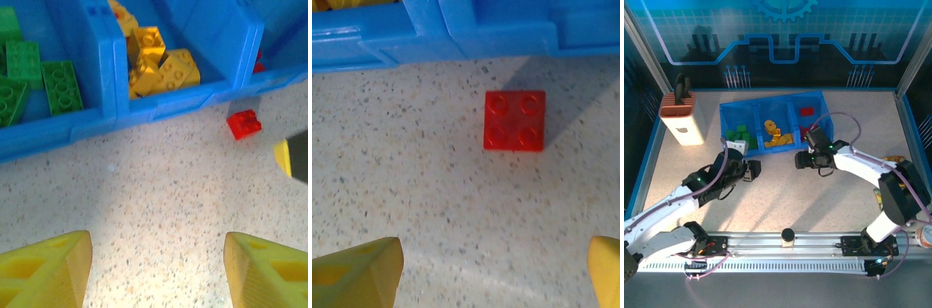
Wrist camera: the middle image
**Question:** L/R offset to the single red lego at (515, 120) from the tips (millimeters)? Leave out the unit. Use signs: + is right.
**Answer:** 11

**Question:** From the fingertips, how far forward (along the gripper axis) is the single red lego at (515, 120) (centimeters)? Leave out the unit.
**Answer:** 5.5

